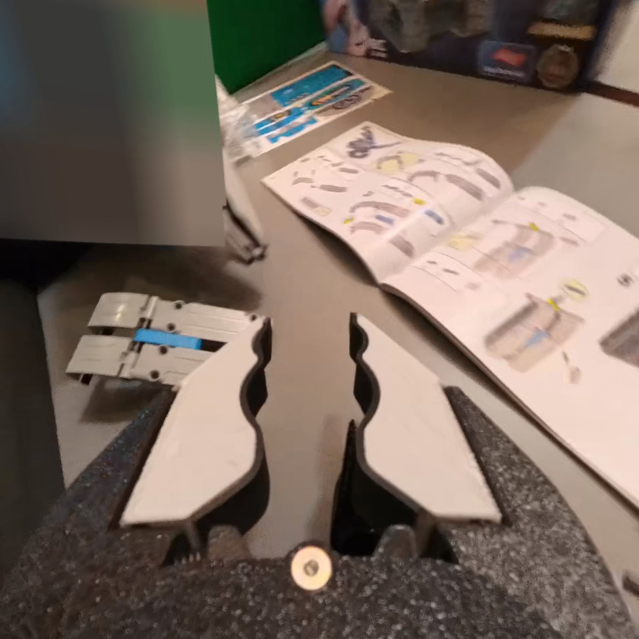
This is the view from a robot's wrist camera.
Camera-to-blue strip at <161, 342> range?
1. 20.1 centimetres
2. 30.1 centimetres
1. 20.1 centimetres
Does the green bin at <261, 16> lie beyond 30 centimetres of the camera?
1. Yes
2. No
1. Yes
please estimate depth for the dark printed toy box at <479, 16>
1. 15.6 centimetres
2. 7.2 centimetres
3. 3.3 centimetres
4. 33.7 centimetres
4. 33.7 centimetres
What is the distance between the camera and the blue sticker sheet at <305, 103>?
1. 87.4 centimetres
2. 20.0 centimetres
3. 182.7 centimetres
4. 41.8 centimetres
4. 41.8 centimetres
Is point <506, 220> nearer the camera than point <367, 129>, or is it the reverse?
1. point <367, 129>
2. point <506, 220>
2. point <506, 220>
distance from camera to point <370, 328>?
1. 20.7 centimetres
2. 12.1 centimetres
2. 12.1 centimetres
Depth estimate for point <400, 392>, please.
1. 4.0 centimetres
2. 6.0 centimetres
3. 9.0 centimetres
3. 9.0 centimetres
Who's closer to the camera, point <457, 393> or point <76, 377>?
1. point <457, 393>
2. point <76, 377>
1. point <457, 393>
